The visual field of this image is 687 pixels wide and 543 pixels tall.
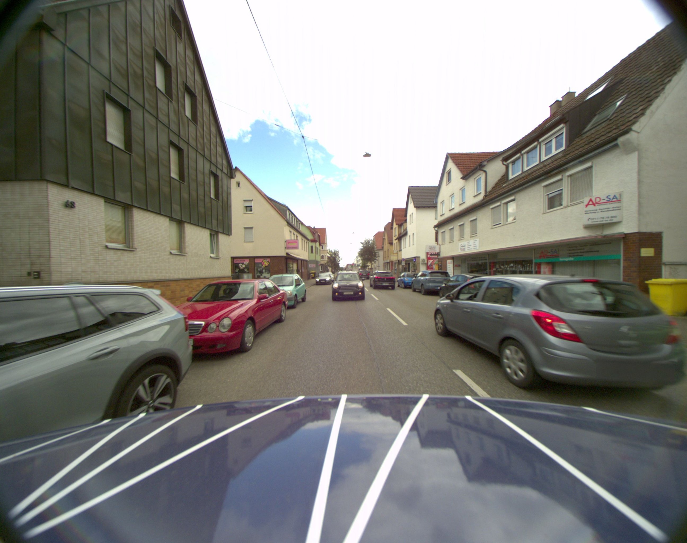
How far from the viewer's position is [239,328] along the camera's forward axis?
4463 mm

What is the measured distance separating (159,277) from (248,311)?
5.42m

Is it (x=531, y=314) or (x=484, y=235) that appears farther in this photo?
(x=484, y=235)

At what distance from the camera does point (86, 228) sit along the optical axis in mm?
5965

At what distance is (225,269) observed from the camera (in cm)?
1284

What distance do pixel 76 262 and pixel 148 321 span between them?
5316mm

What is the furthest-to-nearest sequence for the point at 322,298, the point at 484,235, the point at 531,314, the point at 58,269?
the point at 484,235, the point at 322,298, the point at 58,269, the point at 531,314

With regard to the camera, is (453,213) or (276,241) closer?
(453,213)

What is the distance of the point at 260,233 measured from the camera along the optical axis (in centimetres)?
2469

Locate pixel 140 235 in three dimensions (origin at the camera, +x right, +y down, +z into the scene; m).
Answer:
(-6.38, -1.20, 7.54)

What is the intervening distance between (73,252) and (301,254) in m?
27.7

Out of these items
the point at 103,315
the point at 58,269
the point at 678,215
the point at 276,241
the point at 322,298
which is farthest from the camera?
the point at 276,241

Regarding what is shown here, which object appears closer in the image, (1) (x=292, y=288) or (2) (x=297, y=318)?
(2) (x=297, y=318)

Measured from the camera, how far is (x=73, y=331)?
1.88 m

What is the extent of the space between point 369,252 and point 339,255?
6.75m

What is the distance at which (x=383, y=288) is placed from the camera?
70.5 feet

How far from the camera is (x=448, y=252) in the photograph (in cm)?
2222

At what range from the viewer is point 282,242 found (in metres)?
24.7

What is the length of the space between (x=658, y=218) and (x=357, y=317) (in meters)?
10.1

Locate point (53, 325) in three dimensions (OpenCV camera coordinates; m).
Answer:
(-2.22, 0.39, 1.84)

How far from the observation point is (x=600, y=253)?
9104 mm

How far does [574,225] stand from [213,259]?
1571 cm

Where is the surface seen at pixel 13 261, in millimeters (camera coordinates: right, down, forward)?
(-7079, -262, 5149)
